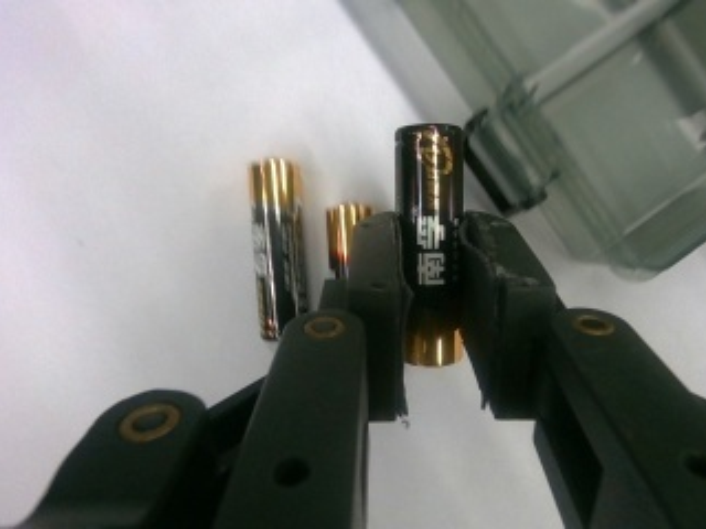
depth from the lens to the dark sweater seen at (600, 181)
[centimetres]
I can't find the dark sweater in this picture.
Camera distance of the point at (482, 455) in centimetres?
Maybe 13.9 centimetres.
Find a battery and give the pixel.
(429, 234)
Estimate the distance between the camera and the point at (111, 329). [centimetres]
About 14.7 centimetres from the camera.
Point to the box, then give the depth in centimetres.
(680, 144), 13.2 centimetres
